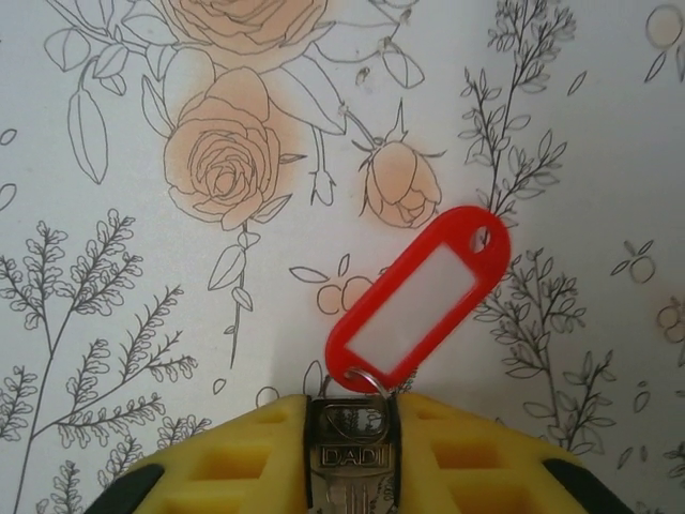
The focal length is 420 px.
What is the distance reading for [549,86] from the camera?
0.090 meters

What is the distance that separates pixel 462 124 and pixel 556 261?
0.121 ft

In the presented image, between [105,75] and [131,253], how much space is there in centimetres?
3.9

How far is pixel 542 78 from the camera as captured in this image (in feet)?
0.294

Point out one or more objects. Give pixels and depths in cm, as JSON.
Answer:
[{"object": "key", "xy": [353, 463], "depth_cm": 9.8}, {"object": "red tag", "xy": [423, 306], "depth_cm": 9.4}, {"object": "table", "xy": [128, 322], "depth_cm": 9.6}]

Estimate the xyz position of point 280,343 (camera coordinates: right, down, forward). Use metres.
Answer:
(-0.015, 0.020, 0.096)

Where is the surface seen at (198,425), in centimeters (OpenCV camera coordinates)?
(-3.5, 4.0, 9.8)

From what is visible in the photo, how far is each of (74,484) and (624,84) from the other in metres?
0.156

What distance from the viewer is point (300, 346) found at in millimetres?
96

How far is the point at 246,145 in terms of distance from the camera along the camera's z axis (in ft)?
0.301

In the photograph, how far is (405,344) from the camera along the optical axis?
95mm

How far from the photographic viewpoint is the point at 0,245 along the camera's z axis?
0.094 meters

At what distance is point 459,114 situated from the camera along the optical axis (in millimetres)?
91

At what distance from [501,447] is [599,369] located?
41 mm

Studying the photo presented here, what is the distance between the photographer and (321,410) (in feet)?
0.317
